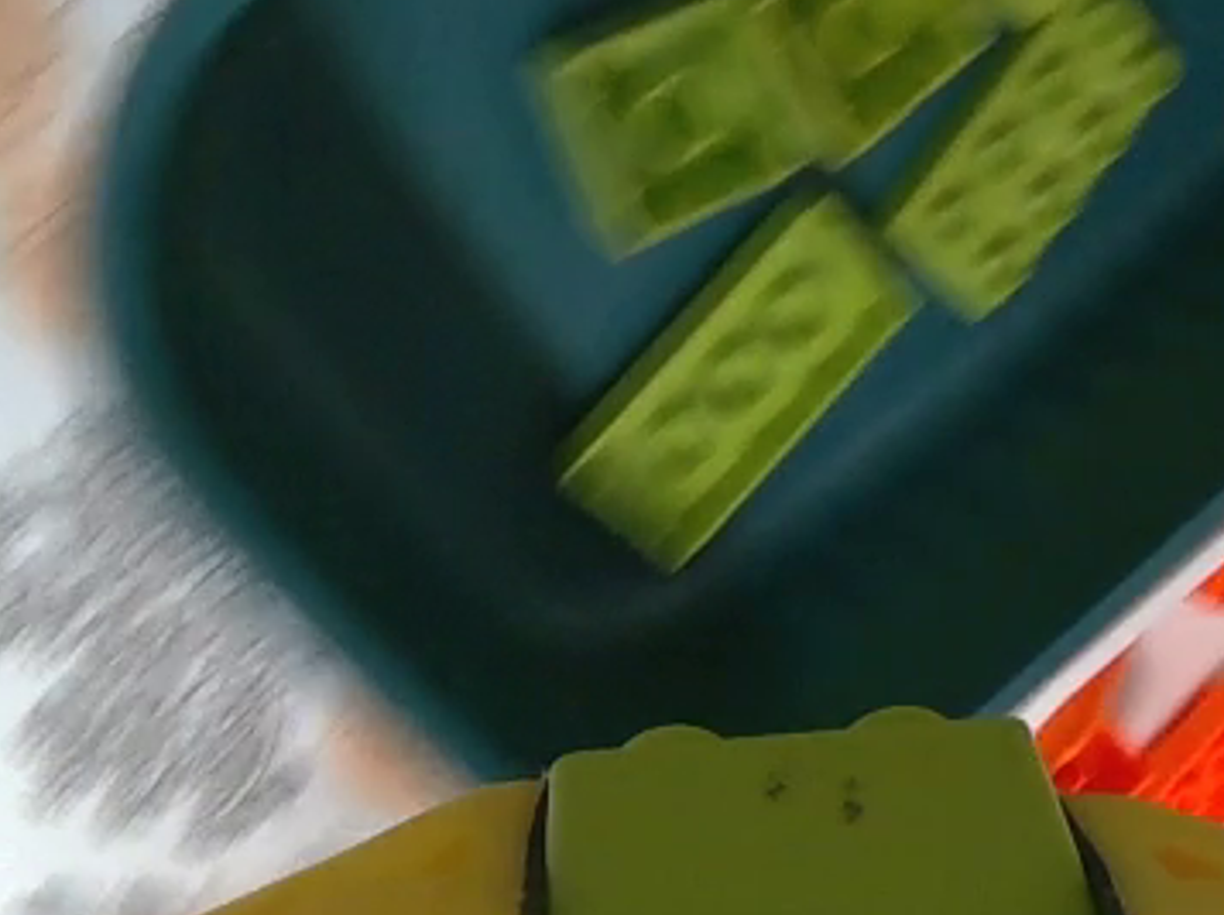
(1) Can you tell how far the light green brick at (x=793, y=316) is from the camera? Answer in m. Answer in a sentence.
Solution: In camera coordinates, the light green brick at (x=793, y=316) has a depth of 0.243 meters.
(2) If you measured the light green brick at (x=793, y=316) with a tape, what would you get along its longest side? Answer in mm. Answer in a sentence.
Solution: The estimated length of the light green brick at (x=793, y=316) is 71 millimeters.
